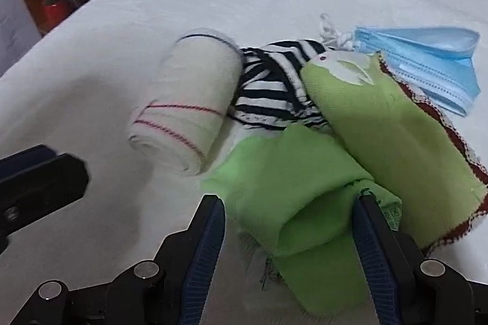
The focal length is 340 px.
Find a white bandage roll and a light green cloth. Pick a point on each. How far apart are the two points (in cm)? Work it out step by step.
White bandage roll: at (176, 124), depth: about 15.0 cm
Light green cloth: at (288, 188), depth: about 12.7 cm
Offset in the image plane: about 5.7 cm
Depth offset = 15.0 - 12.7 = 2.3 cm
Distance = sqrt(offset in the image plane^2 + depth offset^2) = sqrt(5.7^2 + 2.3^2) = 6.1 cm
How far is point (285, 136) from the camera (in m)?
0.16
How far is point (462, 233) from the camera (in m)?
0.11
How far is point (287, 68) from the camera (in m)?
0.18
